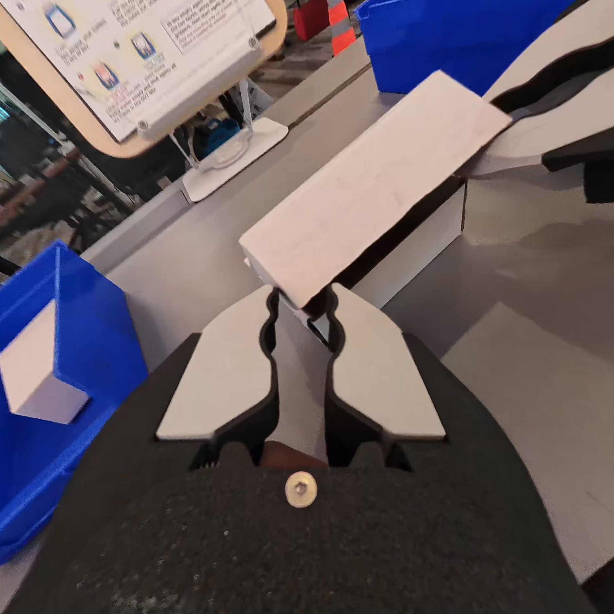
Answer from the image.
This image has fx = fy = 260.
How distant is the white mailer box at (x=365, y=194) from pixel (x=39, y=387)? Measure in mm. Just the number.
356
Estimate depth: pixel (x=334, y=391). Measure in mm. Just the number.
72
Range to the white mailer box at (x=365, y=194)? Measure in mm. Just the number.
139
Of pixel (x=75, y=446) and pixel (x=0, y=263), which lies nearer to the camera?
pixel (x=75, y=446)
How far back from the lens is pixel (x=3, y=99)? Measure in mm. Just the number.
2631
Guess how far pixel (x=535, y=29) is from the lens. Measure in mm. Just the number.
231
